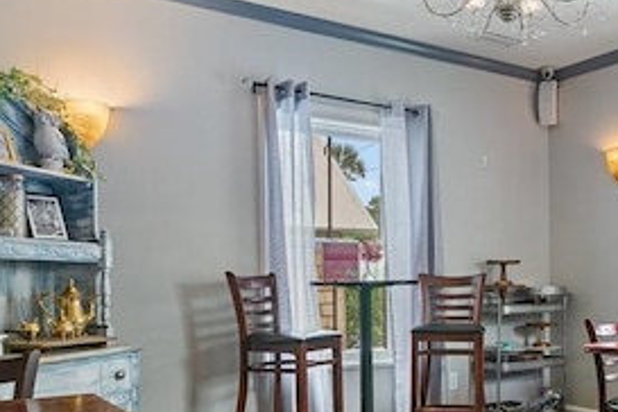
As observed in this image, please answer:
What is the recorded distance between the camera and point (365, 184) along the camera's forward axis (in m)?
4.85

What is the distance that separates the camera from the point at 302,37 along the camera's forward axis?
15.2 feet

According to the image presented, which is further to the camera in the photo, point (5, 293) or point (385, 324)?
point (385, 324)

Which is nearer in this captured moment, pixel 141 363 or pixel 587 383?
pixel 141 363

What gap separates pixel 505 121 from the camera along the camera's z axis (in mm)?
5349

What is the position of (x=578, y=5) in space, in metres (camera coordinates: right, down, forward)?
(1.59, -1.18, 4.28)

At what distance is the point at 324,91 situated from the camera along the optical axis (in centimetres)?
468

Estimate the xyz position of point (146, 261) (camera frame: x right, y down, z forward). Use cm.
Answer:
(-84, 31, 410)

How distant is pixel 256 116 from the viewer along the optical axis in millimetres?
4430

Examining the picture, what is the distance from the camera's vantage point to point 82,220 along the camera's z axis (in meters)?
3.78

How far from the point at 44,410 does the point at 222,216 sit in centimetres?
260

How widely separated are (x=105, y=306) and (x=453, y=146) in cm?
258

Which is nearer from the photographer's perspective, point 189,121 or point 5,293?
point 5,293

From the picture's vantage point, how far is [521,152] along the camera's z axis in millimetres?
5376

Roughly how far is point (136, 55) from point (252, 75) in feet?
2.10

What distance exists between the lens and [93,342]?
11.4ft

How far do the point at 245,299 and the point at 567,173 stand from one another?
266cm

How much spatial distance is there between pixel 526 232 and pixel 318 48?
2018mm

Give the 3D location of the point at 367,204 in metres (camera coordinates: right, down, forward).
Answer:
(0.40, 0.00, 4.83)

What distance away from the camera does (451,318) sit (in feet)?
14.9

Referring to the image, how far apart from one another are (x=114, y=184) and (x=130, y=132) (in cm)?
29
